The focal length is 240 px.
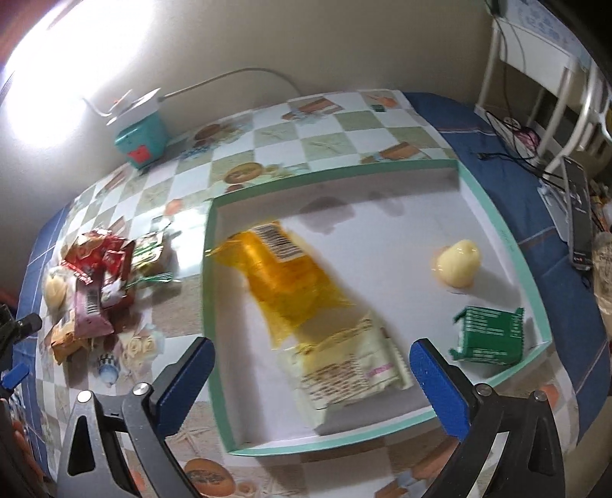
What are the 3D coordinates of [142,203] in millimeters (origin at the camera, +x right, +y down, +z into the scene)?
(-254, -101, 280)

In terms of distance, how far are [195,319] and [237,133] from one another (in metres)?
0.297

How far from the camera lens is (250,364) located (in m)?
0.173

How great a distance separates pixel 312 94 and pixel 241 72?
14.3 cm

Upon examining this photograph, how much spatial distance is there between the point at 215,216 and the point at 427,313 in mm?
218

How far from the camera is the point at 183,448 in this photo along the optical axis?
142mm

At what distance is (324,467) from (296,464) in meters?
0.022

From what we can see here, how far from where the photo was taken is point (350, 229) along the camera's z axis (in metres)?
0.219

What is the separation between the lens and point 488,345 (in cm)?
13.5

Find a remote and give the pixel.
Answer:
[578,215]

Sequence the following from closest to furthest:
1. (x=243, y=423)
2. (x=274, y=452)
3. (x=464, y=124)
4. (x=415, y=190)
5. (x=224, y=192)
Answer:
(x=274, y=452), (x=243, y=423), (x=415, y=190), (x=224, y=192), (x=464, y=124)

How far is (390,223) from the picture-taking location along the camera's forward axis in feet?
0.717

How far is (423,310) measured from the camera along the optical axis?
17.9 cm

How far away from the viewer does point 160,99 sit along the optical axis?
9.69 inches

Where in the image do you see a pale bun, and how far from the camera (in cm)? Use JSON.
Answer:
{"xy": [459, 262], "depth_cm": 16.3}

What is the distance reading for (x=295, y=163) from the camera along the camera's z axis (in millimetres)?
271

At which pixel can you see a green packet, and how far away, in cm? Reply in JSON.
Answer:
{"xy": [490, 337], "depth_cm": 13.7}

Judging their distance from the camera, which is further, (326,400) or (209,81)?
(209,81)

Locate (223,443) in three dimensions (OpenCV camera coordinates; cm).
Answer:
(-5.9, 11.9, 12.2)

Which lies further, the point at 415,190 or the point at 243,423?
the point at 415,190

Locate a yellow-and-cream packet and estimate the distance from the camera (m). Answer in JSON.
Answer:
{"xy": [350, 370], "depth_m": 0.147}
